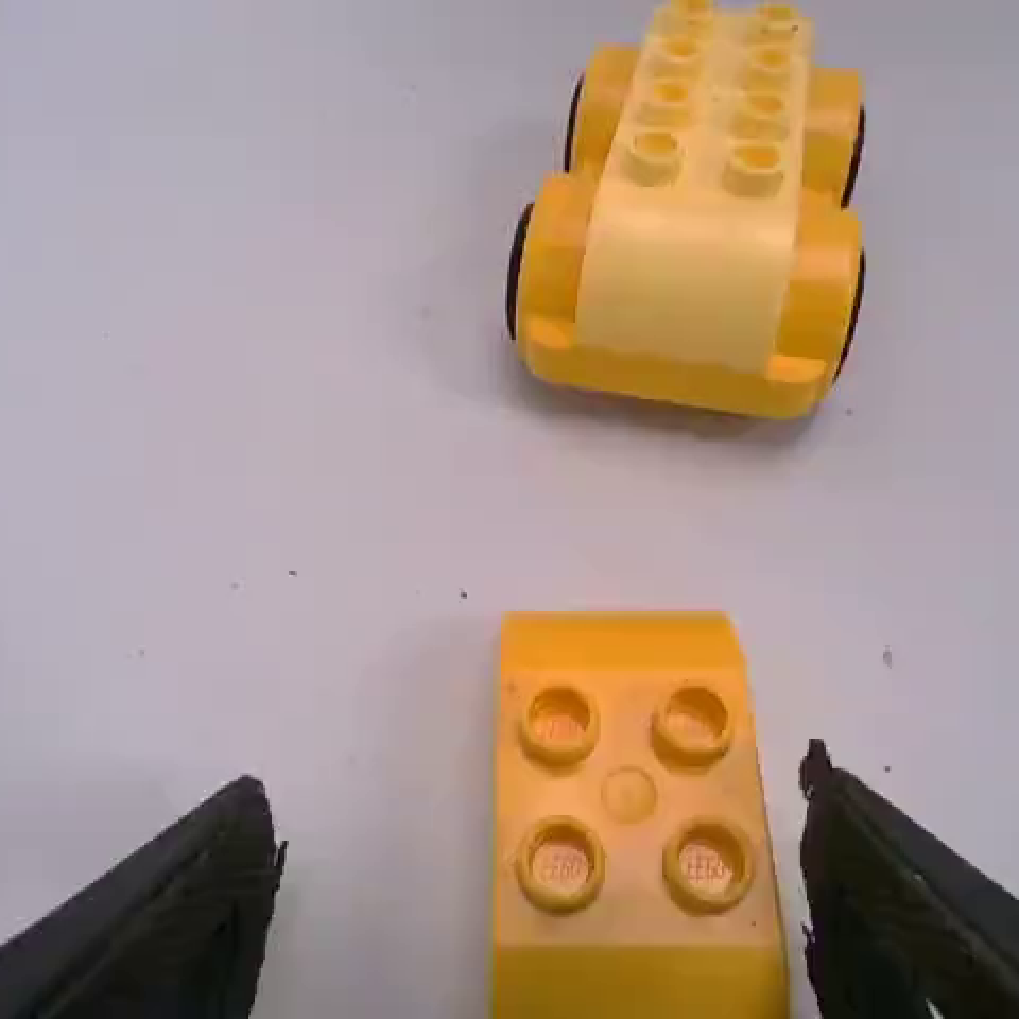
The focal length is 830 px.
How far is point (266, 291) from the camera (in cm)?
17.7
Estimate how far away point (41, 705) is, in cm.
12.4
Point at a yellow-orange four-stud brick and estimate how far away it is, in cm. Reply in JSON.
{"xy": [629, 792], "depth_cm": 9.2}
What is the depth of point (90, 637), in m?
0.131
